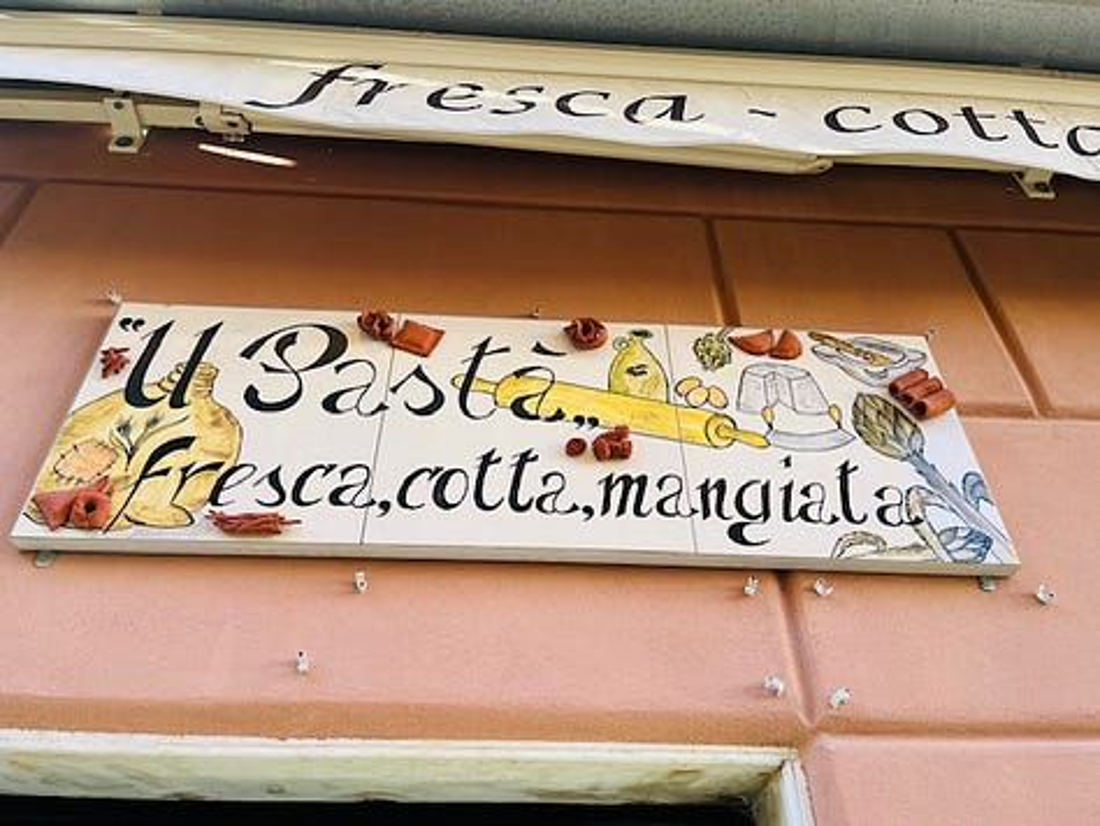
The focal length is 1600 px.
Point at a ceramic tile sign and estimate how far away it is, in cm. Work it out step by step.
Pixel: (514, 444)
Opposite edges: (61, 430), (973, 458)
Span in the image = √((973 − 61)² + (458 − 430)²) = 912 px
Physical span ≈ 113.0 cm
Distance from the camera = focal length × physical span ÷ span in the image = 1600 × 113.0 ÷ 912 = 198.2 cm
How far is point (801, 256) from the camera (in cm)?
239.7
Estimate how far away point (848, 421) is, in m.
2.07
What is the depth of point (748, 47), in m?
2.40
